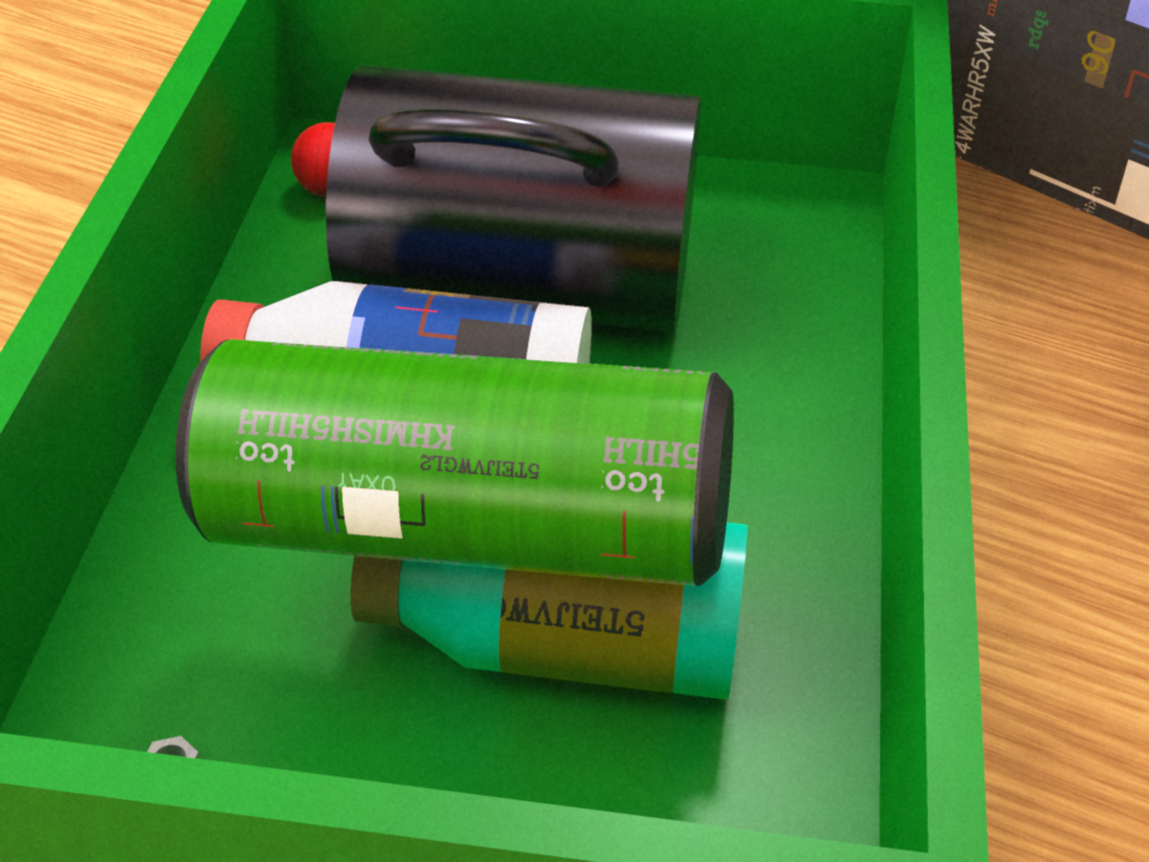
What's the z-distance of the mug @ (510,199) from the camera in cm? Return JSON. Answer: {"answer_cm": 53.0}
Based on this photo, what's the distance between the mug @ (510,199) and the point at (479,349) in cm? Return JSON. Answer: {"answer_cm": 5.7}
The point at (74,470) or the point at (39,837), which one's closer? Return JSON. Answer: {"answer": "point at (39,837)"}
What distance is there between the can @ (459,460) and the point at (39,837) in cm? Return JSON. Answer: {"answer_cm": 12.5}
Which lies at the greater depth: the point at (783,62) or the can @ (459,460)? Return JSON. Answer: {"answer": "point at (783,62)"}
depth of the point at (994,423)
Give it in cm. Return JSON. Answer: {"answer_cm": 55.5}
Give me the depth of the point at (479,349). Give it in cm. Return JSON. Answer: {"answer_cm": 50.2}
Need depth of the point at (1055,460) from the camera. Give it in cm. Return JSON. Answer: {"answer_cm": 54.3}
